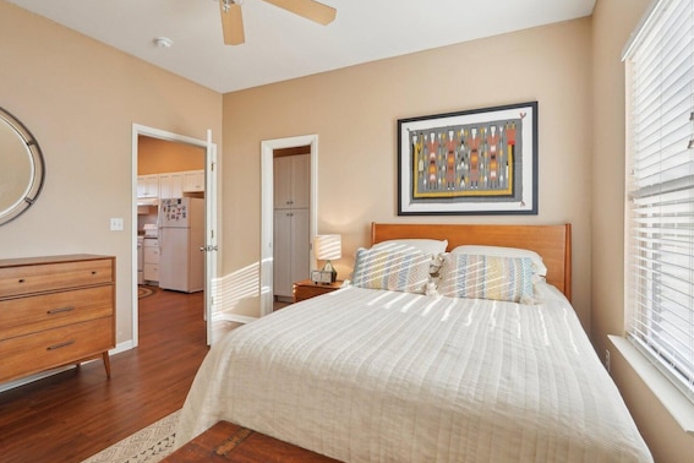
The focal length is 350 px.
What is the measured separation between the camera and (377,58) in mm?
3295

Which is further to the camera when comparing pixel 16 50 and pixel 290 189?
pixel 290 189

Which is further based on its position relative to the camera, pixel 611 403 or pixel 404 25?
pixel 404 25

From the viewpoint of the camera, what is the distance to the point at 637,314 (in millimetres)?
1818

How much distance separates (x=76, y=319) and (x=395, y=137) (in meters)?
2.92

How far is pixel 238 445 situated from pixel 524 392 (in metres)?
0.92

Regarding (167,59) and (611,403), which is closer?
(611,403)

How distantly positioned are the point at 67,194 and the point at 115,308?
3.26 ft

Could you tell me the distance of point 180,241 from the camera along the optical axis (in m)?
5.83

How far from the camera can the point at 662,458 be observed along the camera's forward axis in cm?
138

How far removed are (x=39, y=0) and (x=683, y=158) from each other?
149 inches

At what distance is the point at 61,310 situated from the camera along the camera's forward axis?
2.39 m

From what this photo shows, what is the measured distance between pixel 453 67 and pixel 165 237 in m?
5.24

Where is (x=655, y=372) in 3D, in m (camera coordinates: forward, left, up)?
(1.50, -1.27, -0.58)

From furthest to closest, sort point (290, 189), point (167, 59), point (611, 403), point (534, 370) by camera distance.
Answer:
point (290, 189) → point (167, 59) → point (534, 370) → point (611, 403)

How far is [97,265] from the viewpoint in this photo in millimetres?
2596

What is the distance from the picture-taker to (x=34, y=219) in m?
2.58

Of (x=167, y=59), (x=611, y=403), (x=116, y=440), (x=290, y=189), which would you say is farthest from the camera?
(x=290, y=189)

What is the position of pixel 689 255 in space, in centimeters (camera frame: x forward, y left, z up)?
(123, -117, -8)

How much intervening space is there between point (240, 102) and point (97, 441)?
3.44m

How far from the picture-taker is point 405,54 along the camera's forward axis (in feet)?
10.5

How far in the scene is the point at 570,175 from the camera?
2.69 metres

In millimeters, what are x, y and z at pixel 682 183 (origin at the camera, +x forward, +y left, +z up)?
(1273, -1194, 175)
